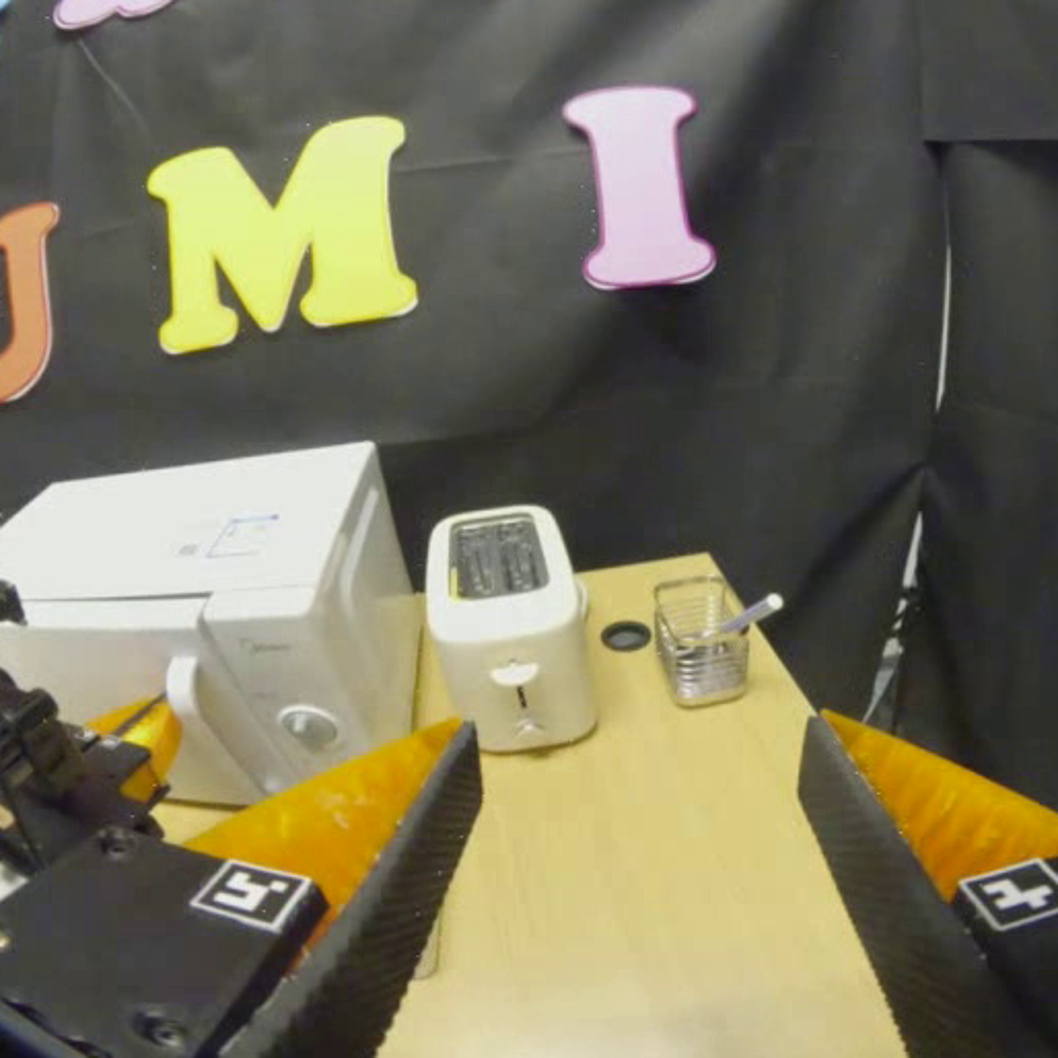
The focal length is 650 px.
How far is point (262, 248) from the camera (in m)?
0.70
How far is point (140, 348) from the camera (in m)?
0.69
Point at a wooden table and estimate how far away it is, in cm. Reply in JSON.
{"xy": [632, 914], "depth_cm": 36.7}
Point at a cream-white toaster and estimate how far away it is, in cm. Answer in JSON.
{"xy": [511, 626], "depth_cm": 48.2}
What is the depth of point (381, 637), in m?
0.53
